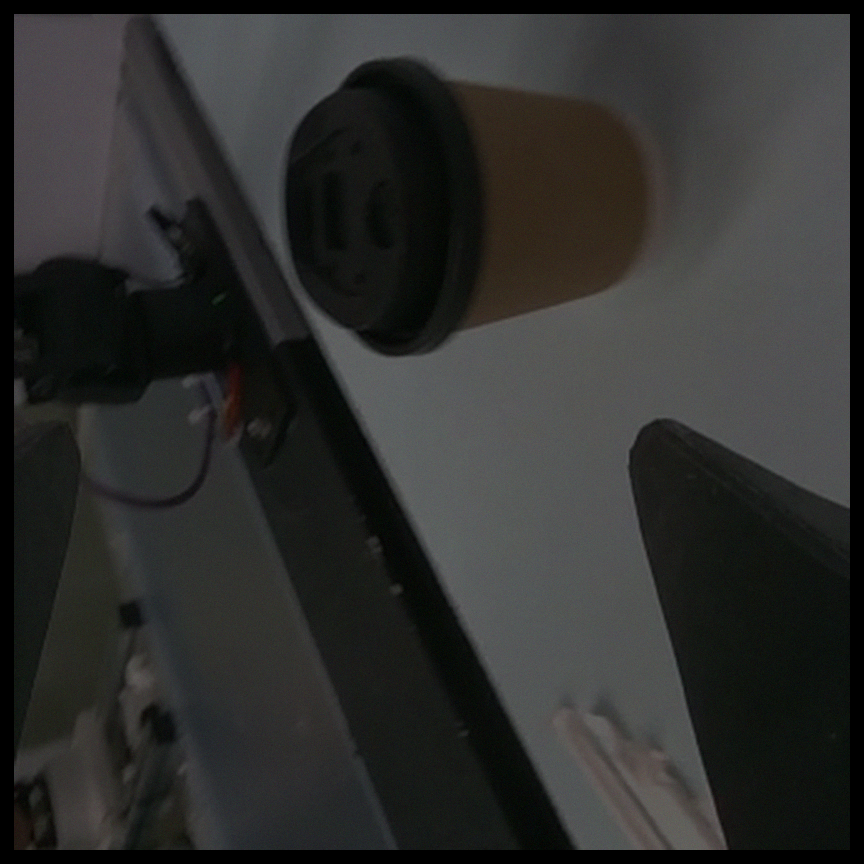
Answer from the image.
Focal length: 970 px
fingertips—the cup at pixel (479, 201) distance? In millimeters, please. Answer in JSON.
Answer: {"result_mm": 125}
